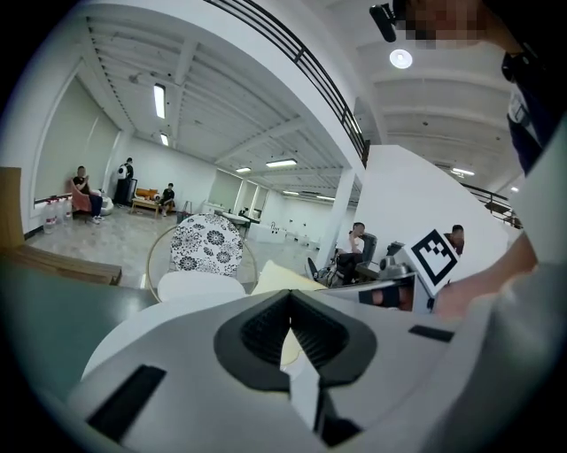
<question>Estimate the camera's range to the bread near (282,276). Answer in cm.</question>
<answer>19.8 cm</answer>
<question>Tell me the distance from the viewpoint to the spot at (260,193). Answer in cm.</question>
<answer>524.7 cm</answer>
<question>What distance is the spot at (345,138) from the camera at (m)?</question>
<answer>2.179 m</answer>
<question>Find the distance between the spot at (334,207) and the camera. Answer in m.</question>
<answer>2.864 m</answer>
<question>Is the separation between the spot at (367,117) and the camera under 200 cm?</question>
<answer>No</answer>
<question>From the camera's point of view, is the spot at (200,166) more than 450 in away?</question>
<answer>No</answer>
